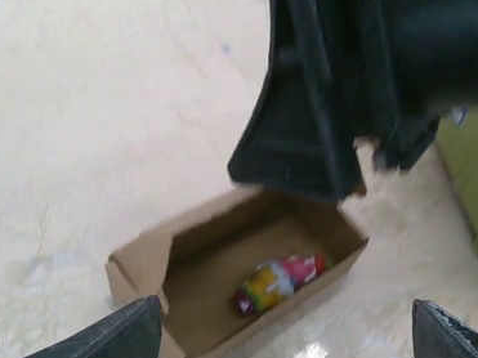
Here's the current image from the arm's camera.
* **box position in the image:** column 195, row 272
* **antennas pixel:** not visible
